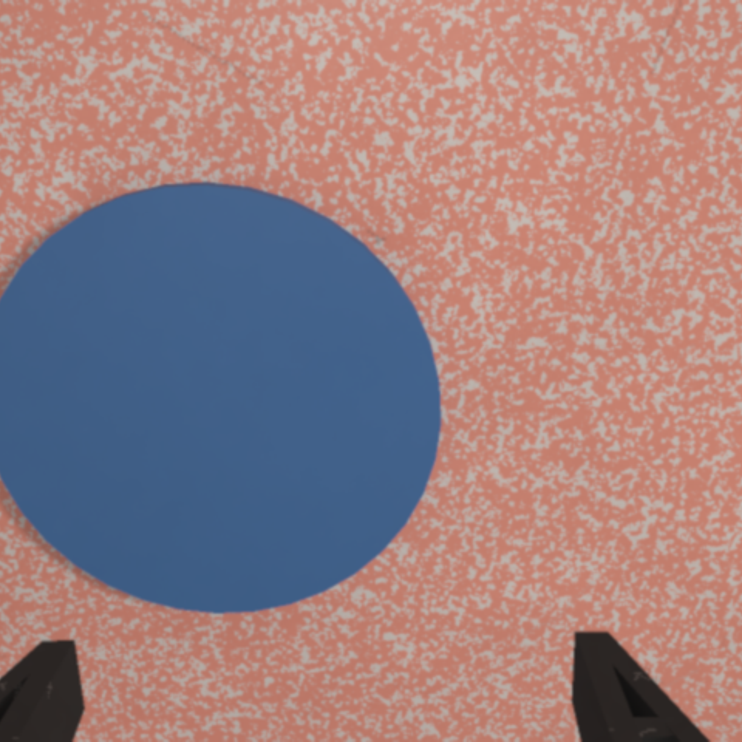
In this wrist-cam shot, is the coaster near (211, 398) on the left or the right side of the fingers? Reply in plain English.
Left for the coaster near (211, 398).

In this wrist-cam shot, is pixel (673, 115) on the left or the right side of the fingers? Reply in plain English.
Right for pixel (673, 115).

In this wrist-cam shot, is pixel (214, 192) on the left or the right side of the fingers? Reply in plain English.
Left for pixel (214, 192).

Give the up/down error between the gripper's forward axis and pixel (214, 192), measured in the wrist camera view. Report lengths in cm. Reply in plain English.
Just 4.6 centimeters up.

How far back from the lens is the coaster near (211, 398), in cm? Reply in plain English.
22.7 centimeters.

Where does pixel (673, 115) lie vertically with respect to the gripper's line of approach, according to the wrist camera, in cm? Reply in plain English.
Offset is 6.1 centimeters up.

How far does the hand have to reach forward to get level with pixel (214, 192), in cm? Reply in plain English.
Approximately 9.6 centimeters.

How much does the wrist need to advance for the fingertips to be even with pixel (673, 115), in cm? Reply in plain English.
10.0 centimeters from the fingertips.

